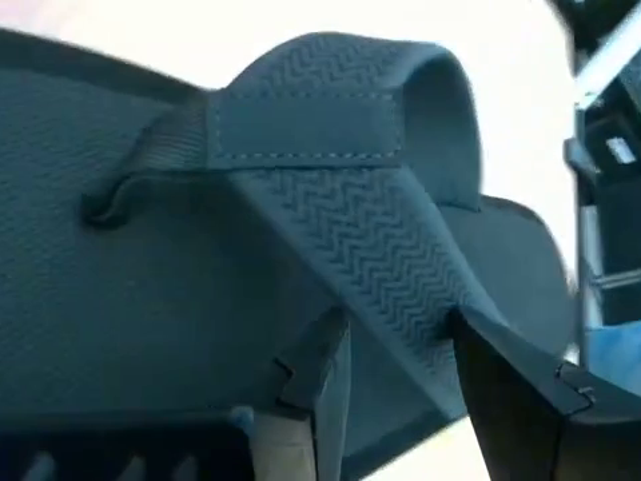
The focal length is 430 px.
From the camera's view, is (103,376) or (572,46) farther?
(572,46)

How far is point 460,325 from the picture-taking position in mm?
96

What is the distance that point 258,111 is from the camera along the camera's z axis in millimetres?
90

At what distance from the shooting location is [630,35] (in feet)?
1.26

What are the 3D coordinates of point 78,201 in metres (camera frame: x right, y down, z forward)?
(-0.052, -0.008, 0.099)

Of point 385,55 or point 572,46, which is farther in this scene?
point 572,46

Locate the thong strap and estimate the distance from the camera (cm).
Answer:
(393, 314), 9.9 cm

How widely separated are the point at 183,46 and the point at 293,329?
9.8cm

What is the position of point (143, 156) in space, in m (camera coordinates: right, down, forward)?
(-0.037, -0.018, 0.096)

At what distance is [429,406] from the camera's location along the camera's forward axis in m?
0.11

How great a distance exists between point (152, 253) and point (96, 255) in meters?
0.01

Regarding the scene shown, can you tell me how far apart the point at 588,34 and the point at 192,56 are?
1.520 ft

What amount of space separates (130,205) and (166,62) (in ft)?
0.19

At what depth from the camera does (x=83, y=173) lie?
3.97 inches

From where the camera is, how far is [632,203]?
2481 millimetres

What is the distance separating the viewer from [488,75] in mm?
280

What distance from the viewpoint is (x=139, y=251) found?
0.336 ft
